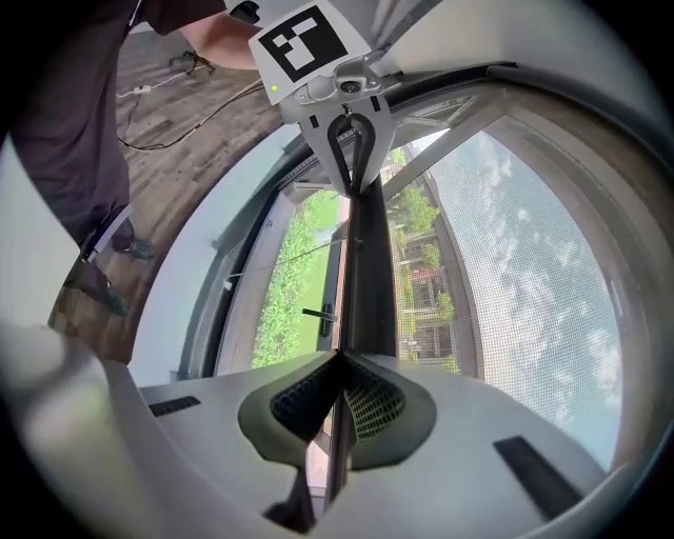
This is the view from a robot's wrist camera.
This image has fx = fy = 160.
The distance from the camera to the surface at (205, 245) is 937 mm.
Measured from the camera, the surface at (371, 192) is 163 mm away.
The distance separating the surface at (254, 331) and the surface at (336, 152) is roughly 460 mm.
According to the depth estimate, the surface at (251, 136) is 1422 mm from the camera.
